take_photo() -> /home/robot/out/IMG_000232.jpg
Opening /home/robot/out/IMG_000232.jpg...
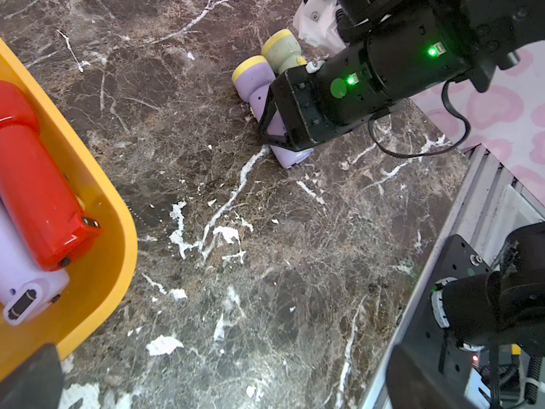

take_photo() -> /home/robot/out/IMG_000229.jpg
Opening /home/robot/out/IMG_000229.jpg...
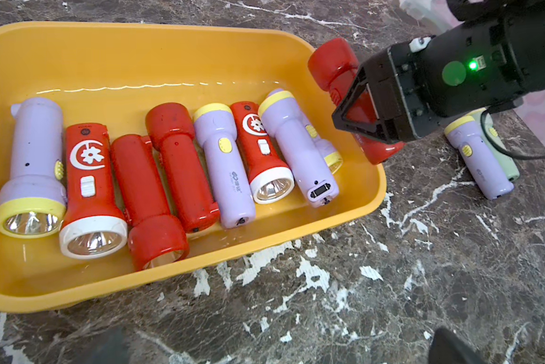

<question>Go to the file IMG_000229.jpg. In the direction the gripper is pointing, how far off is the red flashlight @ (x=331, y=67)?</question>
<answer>0.254 m</answer>
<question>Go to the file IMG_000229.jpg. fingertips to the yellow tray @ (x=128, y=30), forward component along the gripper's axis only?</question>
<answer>0.286 m</answer>
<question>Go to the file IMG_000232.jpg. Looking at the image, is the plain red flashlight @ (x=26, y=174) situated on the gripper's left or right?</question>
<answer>left</answer>
